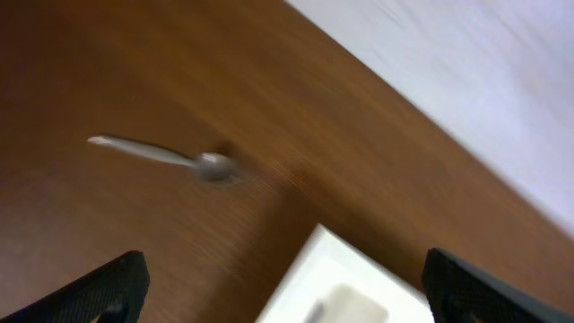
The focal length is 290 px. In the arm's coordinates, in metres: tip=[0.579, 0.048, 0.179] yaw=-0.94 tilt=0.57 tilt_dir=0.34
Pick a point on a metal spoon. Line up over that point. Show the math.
Metal spoon: at (212, 165)
Going straight down, the gripper lands at: (250, 215)
Gap right in the image ~ -0.037 m
Gap up in the image ~ 0.046 m
Image right, in the arm's axes = (cos(yaw), sin(yaw)) = (cos(-0.94), sin(-0.94)) = (0.590, -0.808)
Image up, in the arm's axes = (-sin(yaw), cos(yaw)) = (0.808, 0.590)
Move = gap right * image right + gap up * image up = -0.037 * (0.590, -0.808) + 0.046 * (0.808, 0.590) = (0.015, 0.057) m
New position = tip + move = (0.579, 0.048) + (0.015, 0.057) = (0.594, 0.105) m
Distance to move = sqrt(0.015**2 + 0.057**2) = 0.059 m
Lined up before the move (within 0.02 m)? 0.059 >= 0.02, so no
